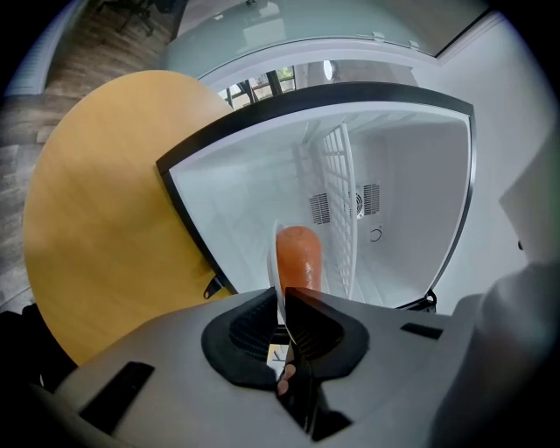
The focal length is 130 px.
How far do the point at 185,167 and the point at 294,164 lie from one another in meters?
0.245

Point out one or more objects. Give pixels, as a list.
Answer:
- wire shelf (337, 201)

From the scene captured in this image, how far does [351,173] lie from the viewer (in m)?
0.149

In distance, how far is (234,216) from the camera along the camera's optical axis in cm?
25.2

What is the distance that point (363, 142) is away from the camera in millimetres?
260

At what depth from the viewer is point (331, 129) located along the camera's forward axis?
0.144 metres

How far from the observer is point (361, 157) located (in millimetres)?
280

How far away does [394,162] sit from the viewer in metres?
0.256

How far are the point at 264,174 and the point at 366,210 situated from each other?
0.985 ft

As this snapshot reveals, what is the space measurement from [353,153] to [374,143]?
0.064 m

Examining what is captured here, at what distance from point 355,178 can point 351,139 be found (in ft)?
0.317

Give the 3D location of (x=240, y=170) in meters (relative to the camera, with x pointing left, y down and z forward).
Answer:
(0.101, -0.133, 0.305)

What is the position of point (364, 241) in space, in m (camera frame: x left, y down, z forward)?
(-0.271, 0.059, 0.387)

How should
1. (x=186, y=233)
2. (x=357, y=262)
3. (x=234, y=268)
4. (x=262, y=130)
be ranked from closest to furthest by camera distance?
1. (x=262, y=130)
2. (x=186, y=233)
3. (x=234, y=268)
4. (x=357, y=262)

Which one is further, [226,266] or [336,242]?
[336,242]

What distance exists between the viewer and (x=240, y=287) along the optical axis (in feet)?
0.769

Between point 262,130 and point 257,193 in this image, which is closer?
point 262,130

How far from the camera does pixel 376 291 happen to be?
268mm
